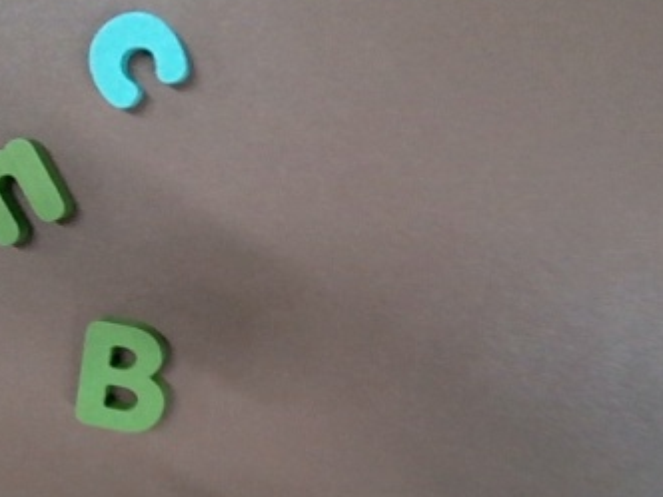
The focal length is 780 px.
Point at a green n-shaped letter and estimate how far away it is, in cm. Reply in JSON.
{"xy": [22, 164], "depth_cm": 20.8}
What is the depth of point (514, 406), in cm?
22.7
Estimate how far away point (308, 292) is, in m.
0.221
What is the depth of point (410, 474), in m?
0.232
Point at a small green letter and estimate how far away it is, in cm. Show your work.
Position in the image: (124, 394)
Edge pixels: (118, 430), (133, 322)
Size in the image = sqrt((133 - 118)**2 + (430 - 322)**2) = 109 px
Actual size ~ 3.2 cm
Depth = focal length * actual size / size in the image = 780 * 3.2 / 109 = 22.9 cm
